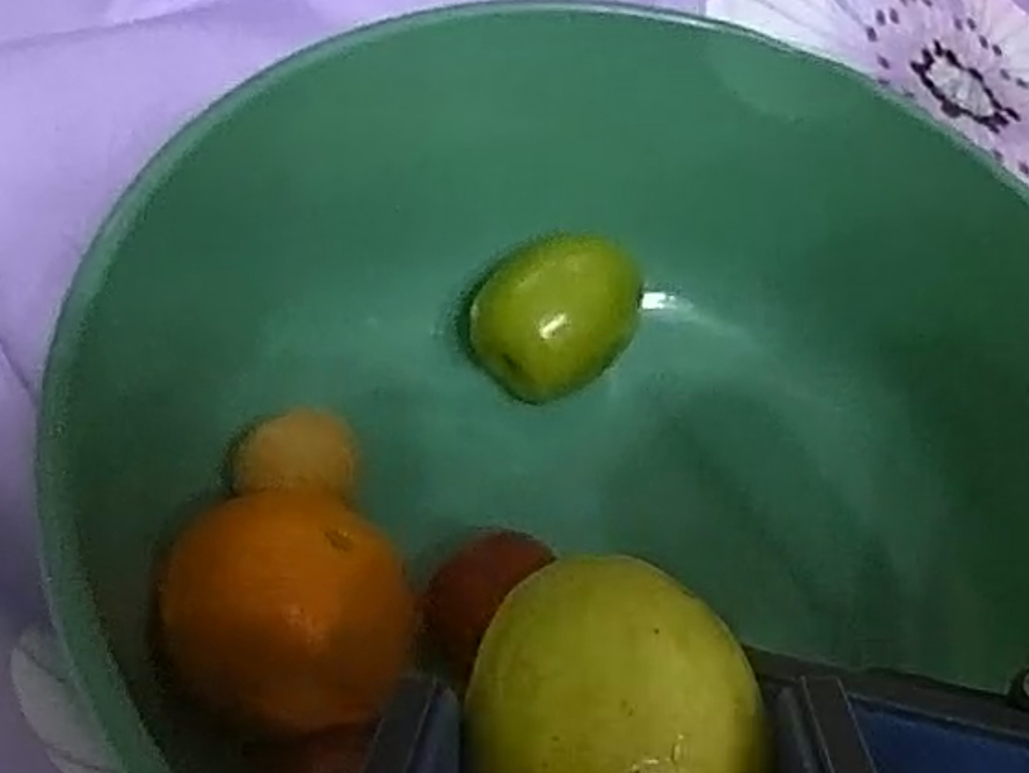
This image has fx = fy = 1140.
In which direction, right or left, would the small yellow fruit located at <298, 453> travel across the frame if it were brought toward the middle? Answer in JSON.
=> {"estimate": "right"}
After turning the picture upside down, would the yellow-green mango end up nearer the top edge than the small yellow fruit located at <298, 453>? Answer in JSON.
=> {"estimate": "yes"}
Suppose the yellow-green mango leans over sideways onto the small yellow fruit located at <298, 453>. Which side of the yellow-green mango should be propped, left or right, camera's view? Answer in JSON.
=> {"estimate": "left"}
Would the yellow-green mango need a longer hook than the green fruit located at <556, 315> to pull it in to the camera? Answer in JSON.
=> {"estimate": "no"}
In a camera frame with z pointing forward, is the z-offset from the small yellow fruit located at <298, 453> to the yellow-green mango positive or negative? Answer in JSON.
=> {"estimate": "negative"}
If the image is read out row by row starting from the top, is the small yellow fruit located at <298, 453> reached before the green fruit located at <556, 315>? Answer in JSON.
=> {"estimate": "no"}
